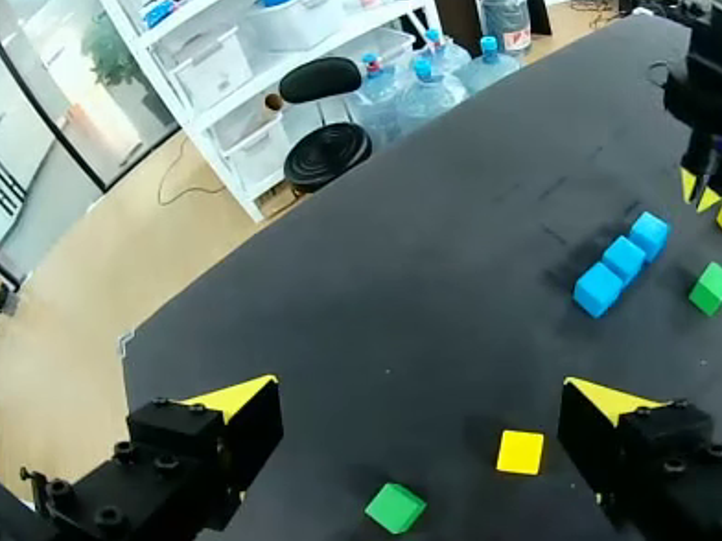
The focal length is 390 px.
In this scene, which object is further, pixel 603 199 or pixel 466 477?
pixel 603 199

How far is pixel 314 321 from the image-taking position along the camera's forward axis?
398 mm

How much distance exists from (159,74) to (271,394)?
1410mm

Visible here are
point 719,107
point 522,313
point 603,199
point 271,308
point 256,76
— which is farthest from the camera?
point 256,76

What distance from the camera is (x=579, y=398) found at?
0.090 meters

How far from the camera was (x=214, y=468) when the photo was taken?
0.073 m

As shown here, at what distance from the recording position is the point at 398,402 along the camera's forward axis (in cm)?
32.0

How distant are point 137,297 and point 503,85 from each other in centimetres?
195.7

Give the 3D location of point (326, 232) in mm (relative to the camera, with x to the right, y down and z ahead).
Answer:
(-41, -45, 462)

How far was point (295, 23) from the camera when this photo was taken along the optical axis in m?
1.187

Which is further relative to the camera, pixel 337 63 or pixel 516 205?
pixel 337 63

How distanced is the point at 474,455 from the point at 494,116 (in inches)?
16.65

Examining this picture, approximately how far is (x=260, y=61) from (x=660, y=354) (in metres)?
1.645

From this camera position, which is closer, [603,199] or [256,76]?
[603,199]

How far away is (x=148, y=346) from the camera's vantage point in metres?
0.471

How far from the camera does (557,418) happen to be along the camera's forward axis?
0.852 feet

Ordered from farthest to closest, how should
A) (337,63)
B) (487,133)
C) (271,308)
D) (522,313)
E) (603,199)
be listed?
(337,63) → (487,133) → (271,308) → (603,199) → (522,313)

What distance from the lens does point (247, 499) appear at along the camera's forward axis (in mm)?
313

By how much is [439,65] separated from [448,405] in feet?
4.346

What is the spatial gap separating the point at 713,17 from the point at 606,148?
0.254 metres

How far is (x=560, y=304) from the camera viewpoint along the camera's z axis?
309 mm

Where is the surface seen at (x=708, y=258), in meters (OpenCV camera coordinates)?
(0.331, -0.004, 0.262)

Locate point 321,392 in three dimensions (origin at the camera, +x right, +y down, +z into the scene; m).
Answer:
(-0.039, 0.115, 0.351)
